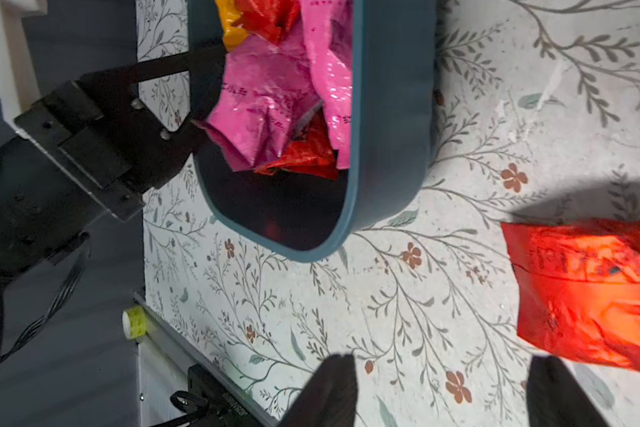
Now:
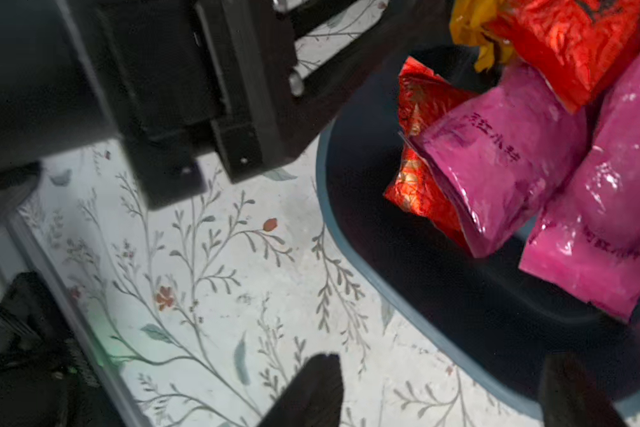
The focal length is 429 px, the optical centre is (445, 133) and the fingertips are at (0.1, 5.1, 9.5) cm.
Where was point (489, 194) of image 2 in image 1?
[240, 128]
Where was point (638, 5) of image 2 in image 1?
out of view
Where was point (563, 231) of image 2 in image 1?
[335, 125]
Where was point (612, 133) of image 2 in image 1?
[306, 38]
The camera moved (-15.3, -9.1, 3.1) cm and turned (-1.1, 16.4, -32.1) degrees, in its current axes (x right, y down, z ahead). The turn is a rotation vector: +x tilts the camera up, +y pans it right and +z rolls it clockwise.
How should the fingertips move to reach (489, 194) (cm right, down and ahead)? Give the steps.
In image 1: (240, 128)
Lens distortion: small
Corrected for the turn = (240, 128) rotated by (1.1, -16.4, 32.1) degrees = (113, -50)
Disparity in x = 113 − 489 = -376 px
Pixels from centre = 113 − 445 = -332 px
Depth = (focal length × move right − pixels from centre × move ahead) / disparity = (429 × (-15.3) − (-332) × 3.1) / (-376) = (-6563.7 − (-1029.2)) / (-376) = -5534.5 / (-376) = 14.7 cm
Right of the camera = (x − centre x) × depth / focal length = (489 − 445) × 14.7 / 429 = 1.5 cm
Down from the camera = (y − centre y) × depth / focal length = (194 − 133) × 14.7 / 429 = 2.1 cm
From the fingertips = (right, down, depth) − fingertips = (1.5, 2.1, 14.7) − (0.1, 5.1, 9.5) = (1.4, -3.0, 5.2) cm
Would closing now pinch that exact spot? no
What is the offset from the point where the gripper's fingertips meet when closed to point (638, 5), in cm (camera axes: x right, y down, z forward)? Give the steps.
In image 1: out of view, so can't triangulate
Estimated depth ≈ 15.9 cm
Right of the camera ≈ 7.2 cm
Down from the camera ≈ -4.4 cm
From the fingertips = (right, down, depth) − fingertips = (7.2, -4.4, 15.9) − (0.1, 5.1, 9.5) = (7.1, -9.5, 6.4) cm
Would closing now pinch that exact spot? no
